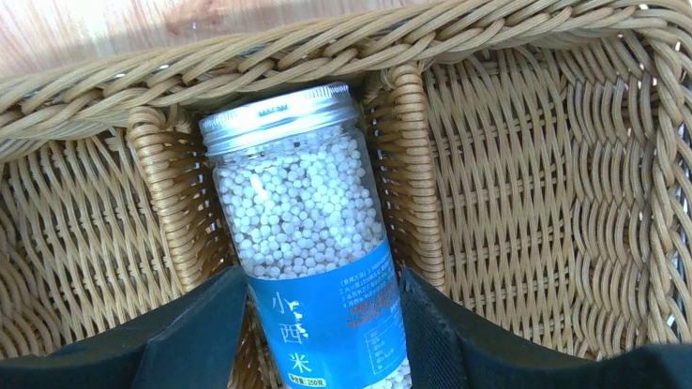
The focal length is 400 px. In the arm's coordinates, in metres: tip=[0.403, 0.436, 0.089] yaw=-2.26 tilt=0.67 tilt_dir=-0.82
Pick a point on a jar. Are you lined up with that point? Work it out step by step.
Jar: at (284, 144)
Where the gripper would land if it went straight down: (318, 275)
Error right in the image ≈ -0.012 m
Error up in the image ≈ 0.047 m
Image right, in the arm's axes = (cos(yaw), sin(yaw)) = (cos(-2.26), sin(-2.26)) = (-0.636, -0.772)
Image up, in the arm's axes = (-sin(yaw), cos(yaw)) = (0.772, -0.636)
Move = error right * image right + error up * image up = -0.012 * (-0.636, -0.772) + 0.047 * (0.772, -0.636) = (0.044, -0.021) m
Goal = tip + move = (0.403, 0.436) + (0.044, -0.021) = (0.447, 0.415) m
Distance to move = sqrt(0.044^2 + (-0.021)^2) = 0.049 m
Lined up (within 0.02 m)? 0.049 >= 0.02, so no
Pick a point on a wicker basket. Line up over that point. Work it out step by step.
Wicker basket: at (533, 98)
Where the gripper would land if it went straight down: (318, 275)
Error right in the image ≈ 0.102 m
Error up in the image ≈ 0.068 m
Image right, in the arm's axes = (cos(yaw), sin(yaw)) = (cos(-2.26), sin(-2.26)) = (-0.636, -0.772)
Image up, in the arm's axes = (-sin(yaw), cos(yaw)) = (0.772, -0.636)
Move = error right * image right + error up * image up = 0.102 * (-0.636, -0.772) + 0.068 * (0.772, -0.636) = (-0.012, -0.122) m
Goal = tip + move = (0.403, 0.436) + (-0.012, -0.122) = (0.391, 0.314) m
Distance to move = sqrt((-0.012)^2 + (-0.122)^2) = 0.123 m
Lined up to begin with (within 0.02 m)? 0.123 >= 0.02, so no
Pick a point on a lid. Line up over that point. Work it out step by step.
Lid: at (301, 112)
Where the gripper would land if it went straight down: (318, 275)
Error right in the image ≈ -0.006 m
Error up in the image ≈ 0.057 m
Image right, in the arm's axes = (cos(yaw), sin(yaw)) = (cos(-2.26), sin(-2.26)) = (-0.636, -0.772)
Image up, in the arm's axes = (-sin(yaw), cos(yaw)) = (0.772, -0.636)
Move = error right * image right + error up * image up = -0.006 * (-0.636, -0.772) + 0.057 * (0.772, -0.636) = (0.048, -0.032) m
Goal = tip + move = (0.403, 0.436) + (0.048, -0.032) = (0.451, 0.404) m
Distance to move = sqrt(0.048^2 + (-0.032)^2) = 0.058 m
Lined up to begin with (within 0.02 m)? 0.058 >= 0.02, so no
